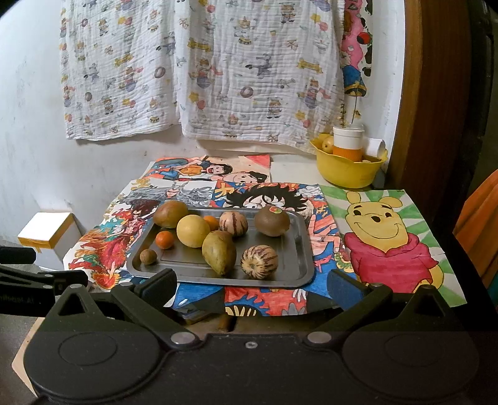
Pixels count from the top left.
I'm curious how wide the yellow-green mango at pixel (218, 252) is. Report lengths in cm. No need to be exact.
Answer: 5cm
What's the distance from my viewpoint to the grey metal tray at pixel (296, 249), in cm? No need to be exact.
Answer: 40cm
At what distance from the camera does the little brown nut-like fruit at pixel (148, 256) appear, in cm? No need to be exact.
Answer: 35cm
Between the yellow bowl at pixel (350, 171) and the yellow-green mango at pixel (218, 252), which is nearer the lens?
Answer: The yellow-green mango
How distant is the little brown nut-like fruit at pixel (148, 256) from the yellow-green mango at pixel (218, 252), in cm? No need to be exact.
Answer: 13cm
